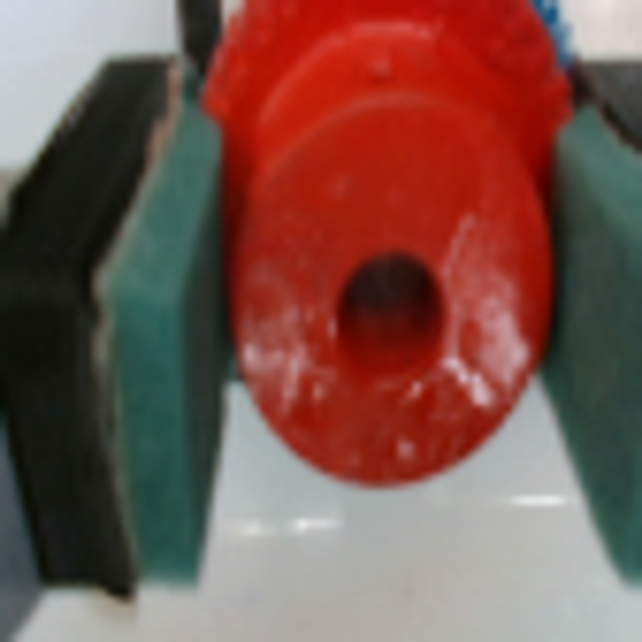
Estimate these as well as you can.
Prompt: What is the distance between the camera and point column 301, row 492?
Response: 39.5cm.

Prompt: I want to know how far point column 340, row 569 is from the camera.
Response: 42.8cm.

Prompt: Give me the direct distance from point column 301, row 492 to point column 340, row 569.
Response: 8.4cm.

